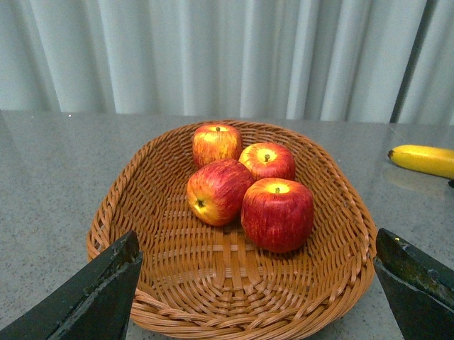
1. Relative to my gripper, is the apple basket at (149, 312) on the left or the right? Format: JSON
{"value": "left"}
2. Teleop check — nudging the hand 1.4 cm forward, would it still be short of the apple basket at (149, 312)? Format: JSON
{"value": true}
